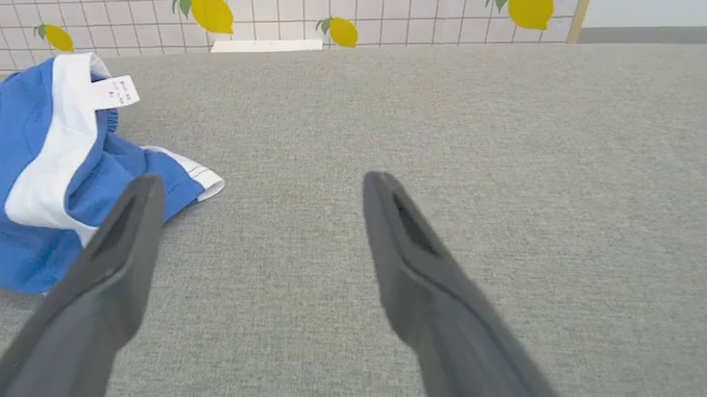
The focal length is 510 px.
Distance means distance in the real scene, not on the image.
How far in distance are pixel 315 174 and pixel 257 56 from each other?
202mm

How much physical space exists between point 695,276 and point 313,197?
19.8 cm

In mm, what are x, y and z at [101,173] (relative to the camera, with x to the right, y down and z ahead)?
(-129, -12, 243)

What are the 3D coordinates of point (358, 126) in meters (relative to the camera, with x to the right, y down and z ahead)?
(0.003, -0.053, 0.375)

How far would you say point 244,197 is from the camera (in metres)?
0.32

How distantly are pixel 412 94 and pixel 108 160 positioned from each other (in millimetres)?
246

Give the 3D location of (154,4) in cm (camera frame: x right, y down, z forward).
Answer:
(-38.5, -38.3, 91.7)

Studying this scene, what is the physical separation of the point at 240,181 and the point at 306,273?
0.09 m

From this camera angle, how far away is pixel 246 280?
0.27m

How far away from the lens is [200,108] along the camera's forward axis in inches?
15.39

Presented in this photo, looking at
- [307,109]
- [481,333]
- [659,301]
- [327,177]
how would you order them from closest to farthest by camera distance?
[481,333] → [659,301] → [327,177] → [307,109]

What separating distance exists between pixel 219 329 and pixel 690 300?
228 mm

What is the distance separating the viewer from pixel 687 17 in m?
1.22

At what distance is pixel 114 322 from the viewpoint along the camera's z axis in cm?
7.6

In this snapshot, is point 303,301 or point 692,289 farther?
point 692,289

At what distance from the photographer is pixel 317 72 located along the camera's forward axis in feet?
1.47

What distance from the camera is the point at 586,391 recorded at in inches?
9.67

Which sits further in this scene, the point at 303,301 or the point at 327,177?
the point at 327,177

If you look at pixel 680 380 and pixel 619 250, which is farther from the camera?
pixel 619 250

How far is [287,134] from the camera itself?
36.4 cm

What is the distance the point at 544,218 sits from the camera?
31.5cm

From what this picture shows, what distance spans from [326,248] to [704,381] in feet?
0.57

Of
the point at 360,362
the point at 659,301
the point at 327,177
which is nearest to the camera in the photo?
the point at 360,362
